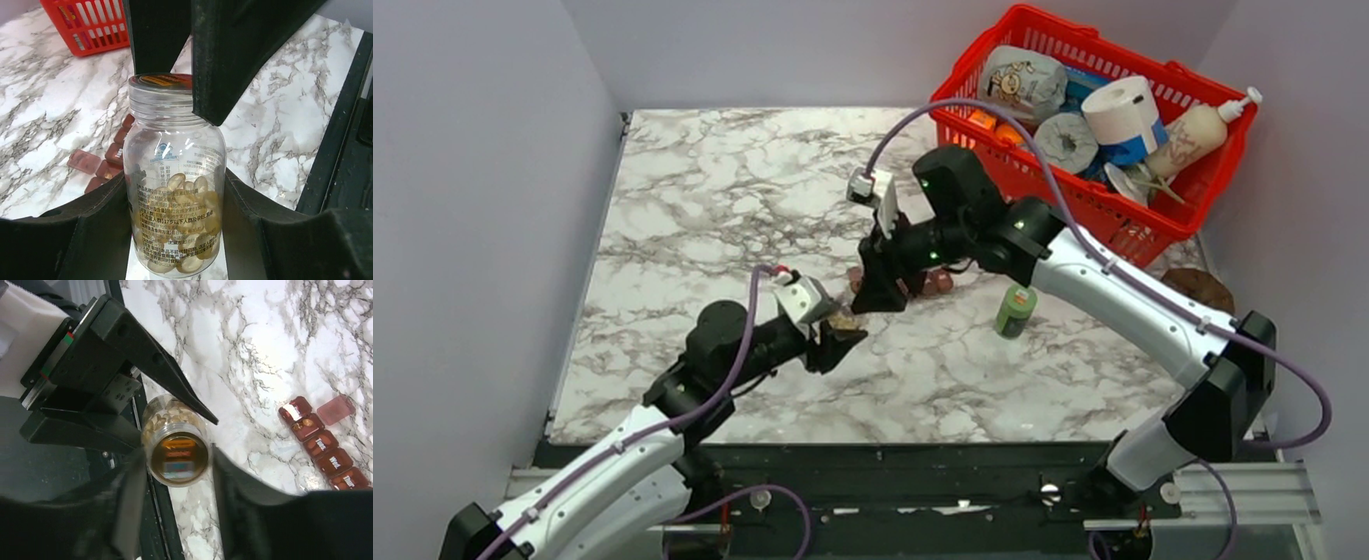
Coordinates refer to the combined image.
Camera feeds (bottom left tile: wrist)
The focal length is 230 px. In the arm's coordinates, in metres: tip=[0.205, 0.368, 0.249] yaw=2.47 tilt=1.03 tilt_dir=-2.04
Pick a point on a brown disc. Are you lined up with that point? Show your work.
Brown disc: at (178, 453)
Where the gripper would land if it went straight down: (178, 451)
Offset right in the image ≈ 0.003 m
Offset up in the image ≈ -0.001 m
Image right, in the arm's axes = (cos(yaw), sin(yaw)) = (cos(2.47), sin(2.47)) = (-0.783, 0.622)
Image up, in the arm's axes = (-sin(yaw), cos(yaw)) = (-0.622, -0.783)
Move = offset right × image right + offset up × image up = 0.003 × (-0.783, 0.622) + (-0.001) × (-0.622, -0.783) = (-0.002, 0.003) m
Target = tip + move = (0.205, 0.368) + (-0.002, 0.003) = (0.203, 0.371) m
Length of the move = √((-0.002)² + 0.003²) = 0.004 m
Lined up (within 0.02 m)? 0.004 < 0.02, so yes
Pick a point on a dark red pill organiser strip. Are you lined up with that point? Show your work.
Dark red pill organiser strip: at (321, 446)
Where the gripper would land if it went straight down: (178, 451)
Offset right in the image ≈ 0.125 m
Offset up in the image ≈ 0.004 m
Image right, in the arm's axes = (cos(yaw), sin(yaw)) = (cos(2.47), sin(2.47)) = (-0.783, 0.622)
Image up, in the arm's axes = (-sin(yaw), cos(yaw)) = (-0.622, -0.783)
Move = offset right × image right + offset up × image up = 0.125 × (-0.783, 0.622) + 0.004 × (-0.622, -0.783) = (-0.100, 0.075) m
Target = tip + move = (0.205, 0.368) + (-0.100, 0.075) = (0.105, 0.443) m
Length of the move = √((-0.100)² + 0.075²) = 0.125 m
Lined up (within 0.02 m)? 0.125 ≥ 0.02, so no
